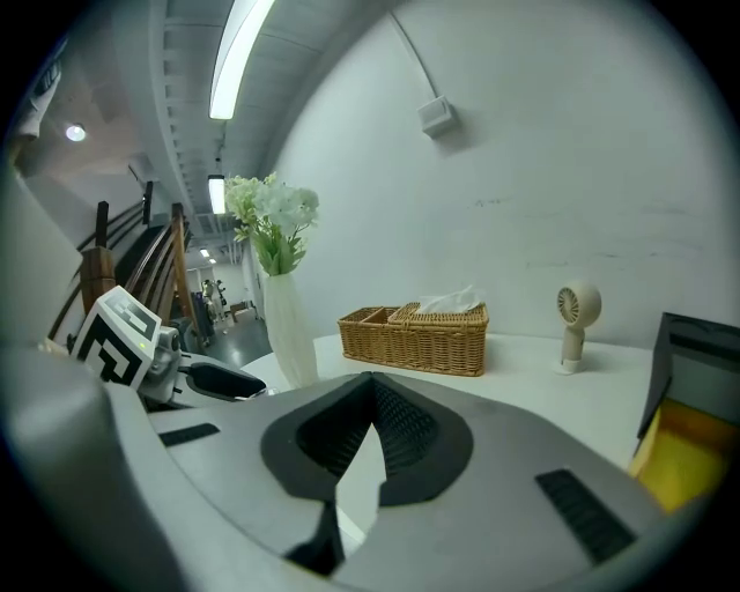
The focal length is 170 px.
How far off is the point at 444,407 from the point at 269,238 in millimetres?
274

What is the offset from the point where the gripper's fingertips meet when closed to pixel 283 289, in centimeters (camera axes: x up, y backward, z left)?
(5.7, -15.5, 13.3)

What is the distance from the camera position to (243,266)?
3.75 metres

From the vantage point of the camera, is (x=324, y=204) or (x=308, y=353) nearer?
(x=308, y=353)

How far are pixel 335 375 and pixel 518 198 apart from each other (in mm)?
550

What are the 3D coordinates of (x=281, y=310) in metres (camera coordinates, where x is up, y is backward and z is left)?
(-0.029, -0.259, 0.143)

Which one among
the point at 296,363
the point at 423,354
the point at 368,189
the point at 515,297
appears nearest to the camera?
the point at 296,363

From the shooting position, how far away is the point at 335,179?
2.491 ft

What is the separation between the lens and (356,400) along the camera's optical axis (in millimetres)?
86

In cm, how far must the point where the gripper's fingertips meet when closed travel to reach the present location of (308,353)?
21.0

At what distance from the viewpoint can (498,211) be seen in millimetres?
332

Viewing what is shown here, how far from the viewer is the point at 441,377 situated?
0.911 feet

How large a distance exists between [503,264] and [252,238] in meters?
0.50

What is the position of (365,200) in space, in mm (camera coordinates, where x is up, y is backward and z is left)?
(357, -639, 23)

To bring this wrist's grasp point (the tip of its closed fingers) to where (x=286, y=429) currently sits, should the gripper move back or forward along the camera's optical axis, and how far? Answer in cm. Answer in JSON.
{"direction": "back", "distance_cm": 5.6}

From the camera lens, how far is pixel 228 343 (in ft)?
9.79

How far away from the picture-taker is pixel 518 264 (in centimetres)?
32.4

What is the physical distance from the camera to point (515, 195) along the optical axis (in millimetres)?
296

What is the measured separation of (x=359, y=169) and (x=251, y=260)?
139.42 inches

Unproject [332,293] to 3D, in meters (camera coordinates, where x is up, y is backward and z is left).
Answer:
(-0.006, -0.956, 0.219)

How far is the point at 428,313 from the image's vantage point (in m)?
0.33

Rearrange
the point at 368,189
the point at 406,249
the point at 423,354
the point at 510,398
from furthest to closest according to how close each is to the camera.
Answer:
the point at 368,189, the point at 406,249, the point at 423,354, the point at 510,398

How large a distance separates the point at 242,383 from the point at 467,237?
1.744 feet

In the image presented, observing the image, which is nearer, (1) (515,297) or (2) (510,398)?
(2) (510,398)

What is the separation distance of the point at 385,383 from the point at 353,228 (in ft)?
2.36

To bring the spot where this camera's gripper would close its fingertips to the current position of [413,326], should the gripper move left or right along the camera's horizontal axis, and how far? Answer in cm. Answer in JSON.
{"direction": "right", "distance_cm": 8.0}

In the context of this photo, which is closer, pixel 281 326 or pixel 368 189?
pixel 281 326
